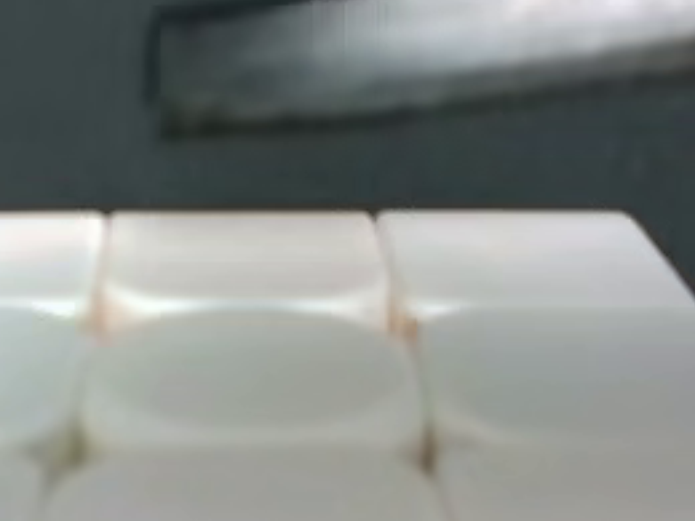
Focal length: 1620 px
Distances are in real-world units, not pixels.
Straight-line distance, point (260, 183) to point (12, 196): 3 in.
Straight-line distance, point (28, 86) to point (287, 172): 3 in.
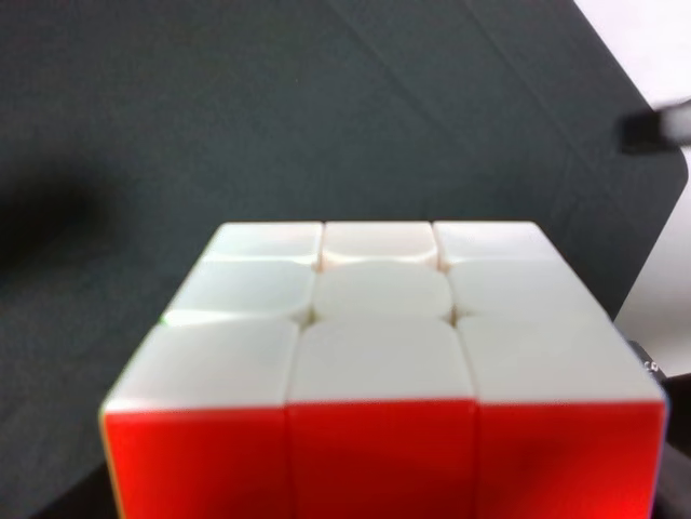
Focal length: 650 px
Straight-line distance, point (156, 154) to point (77, 464): 6 in.
Straight-line distance, point (197, 53) to point (221, 180): 3 in.
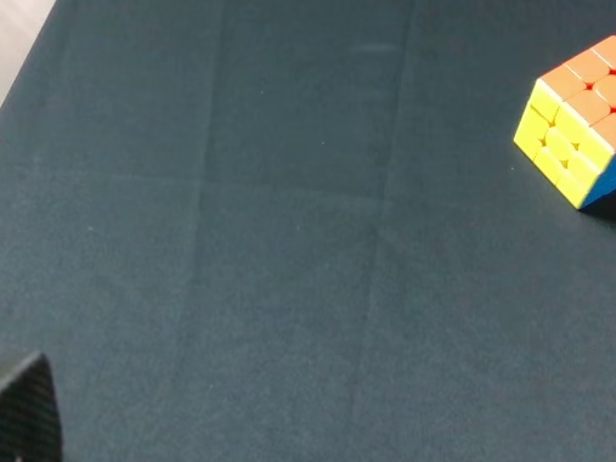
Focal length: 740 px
Straight-line distance, point (236, 371) to point (80, 458): 3 in.
Straight-line distance, point (69, 225) to point (167, 398): 4 in.
